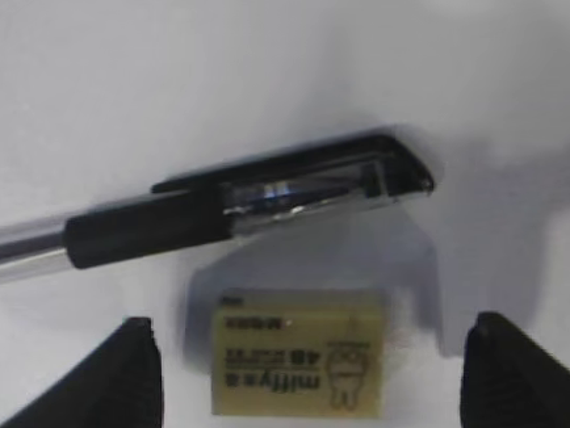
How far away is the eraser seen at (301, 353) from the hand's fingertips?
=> 4 millimeters
